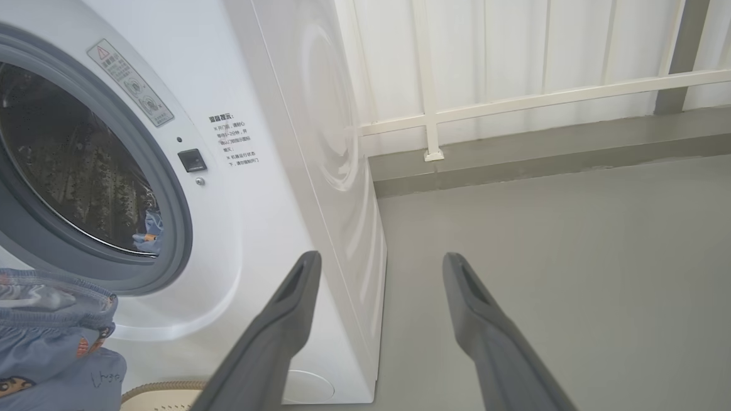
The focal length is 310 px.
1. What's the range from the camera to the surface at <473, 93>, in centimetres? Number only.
109.9
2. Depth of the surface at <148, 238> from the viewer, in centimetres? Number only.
48.2
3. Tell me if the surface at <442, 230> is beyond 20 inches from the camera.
yes
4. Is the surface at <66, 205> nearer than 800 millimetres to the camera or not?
yes
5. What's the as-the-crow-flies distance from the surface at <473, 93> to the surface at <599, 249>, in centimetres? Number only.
66.2
